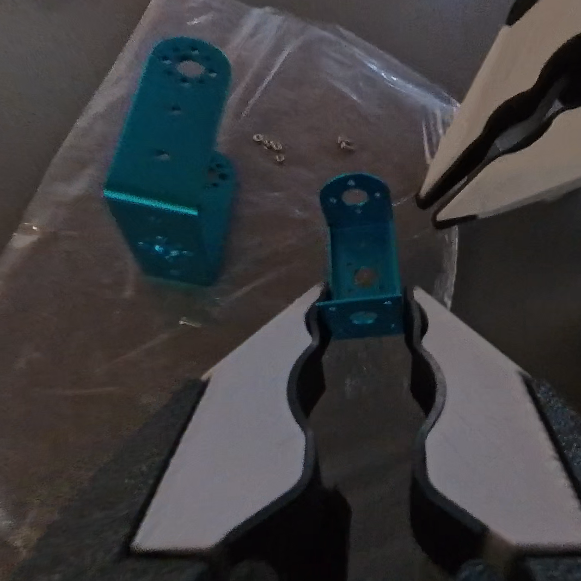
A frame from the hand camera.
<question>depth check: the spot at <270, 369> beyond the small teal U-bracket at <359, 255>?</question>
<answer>no</answer>
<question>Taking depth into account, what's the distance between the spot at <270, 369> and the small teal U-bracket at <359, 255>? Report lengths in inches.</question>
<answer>2.6 inches</answer>
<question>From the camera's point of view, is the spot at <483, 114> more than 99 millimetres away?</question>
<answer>yes</answer>
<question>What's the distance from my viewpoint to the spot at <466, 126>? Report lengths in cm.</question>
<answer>14.5 centimetres</answer>
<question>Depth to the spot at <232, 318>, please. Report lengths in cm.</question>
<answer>18.3 centimetres</answer>
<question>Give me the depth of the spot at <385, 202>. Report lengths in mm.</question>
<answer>142 millimetres</answer>
